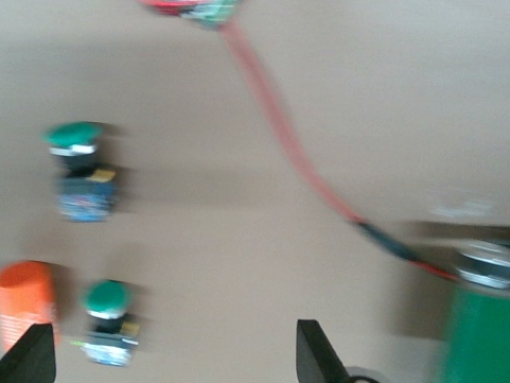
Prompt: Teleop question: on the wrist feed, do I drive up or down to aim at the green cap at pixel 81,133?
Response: The answer is up.

